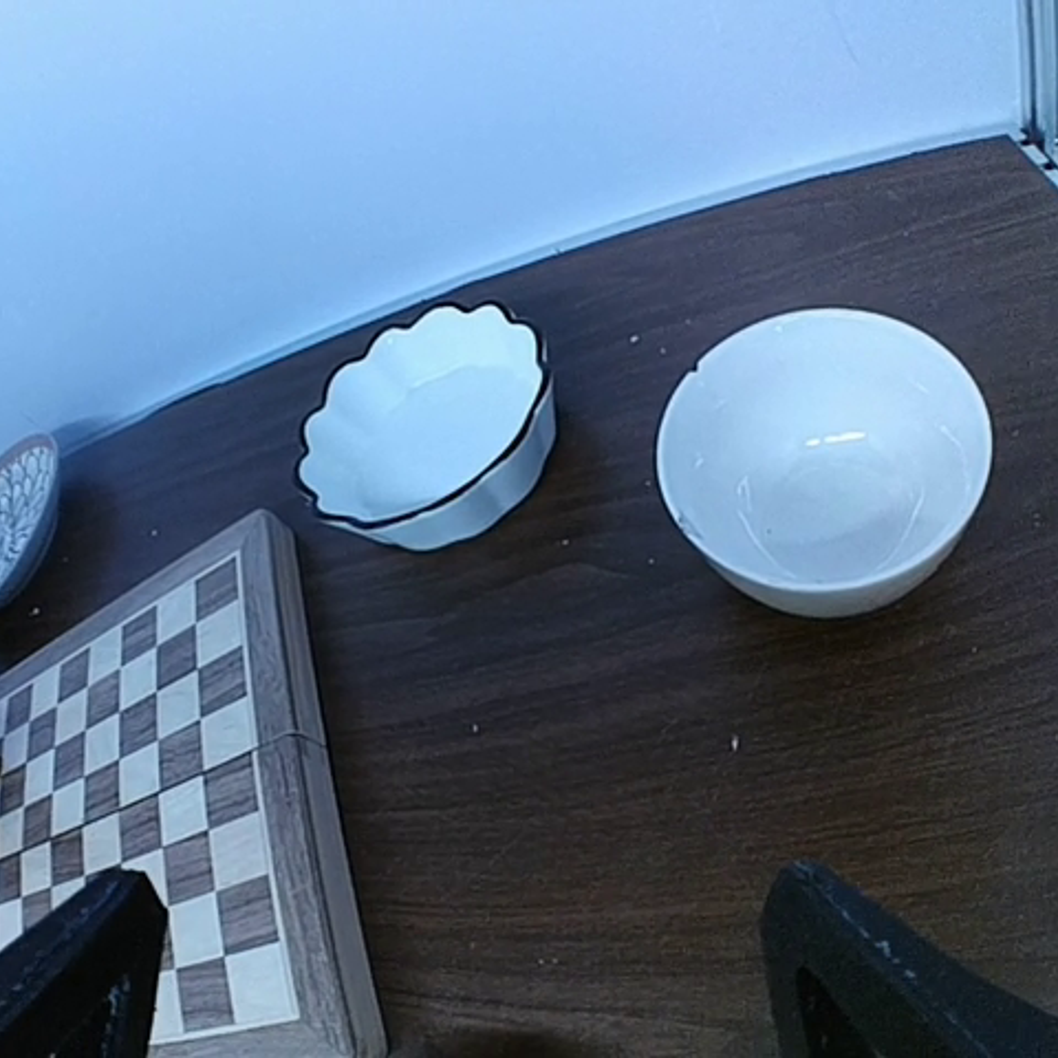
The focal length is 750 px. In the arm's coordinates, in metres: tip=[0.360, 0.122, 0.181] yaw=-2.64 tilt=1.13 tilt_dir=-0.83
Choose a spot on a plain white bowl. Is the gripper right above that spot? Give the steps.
Plain white bowl: at (825, 441)
Where the gripper would land: (699, 962)
Offset right in the picture ≈ 0.089 m
Offset up in the picture ≈ 0.173 m
Picture right, in the arm's axes = (cos(yaw), sin(yaw)) = (cos(-2.64), sin(-2.64)) = (-0.877, -0.481)
Picture up, in the arm's axes = (-sin(yaw), cos(yaw)) = (0.481, -0.877)
Move = offset right · picture right + offset up · picture up = 0.089 · (-0.877, -0.481) + 0.173 · (0.481, -0.877) = (0.005, -0.195) m
Goal = tip + move = (0.360, 0.122) + (0.005, -0.195) = (0.365, -0.073) m
Distance to move = √(0.005² + (-0.195)²) = 0.195 m
Lined up (within 0.02 m)? 0.195 ≥ 0.02, so no
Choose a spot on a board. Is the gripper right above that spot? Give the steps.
Board: at (159, 743)
Where the gripper would land: (699, 962)
Offset right in the picture ≈ -0.241 m
Offset up in the picture ≈ 0.114 m
Picture right, in the arm's axes = (cos(yaw), sin(yaw)) = (cos(-2.64), sin(-2.64)) = (-0.877, -0.481)
Picture up, in the arm's axes = (-sin(yaw), cos(yaw)) = (0.481, -0.877)
Move = offset right · picture right + offset up · picture up = -0.241 · (-0.877, -0.481) + 0.114 · (0.481, -0.877) = (0.266, 0.016) m
Goal = tip + move = (0.360, 0.122) + (0.266, 0.016) = (0.626, 0.138) m
Distance to move = √(0.266² + 0.016²) = 0.266 m
Lined up (within 0.02 m)? 0.266 ≥ 0.02, so no
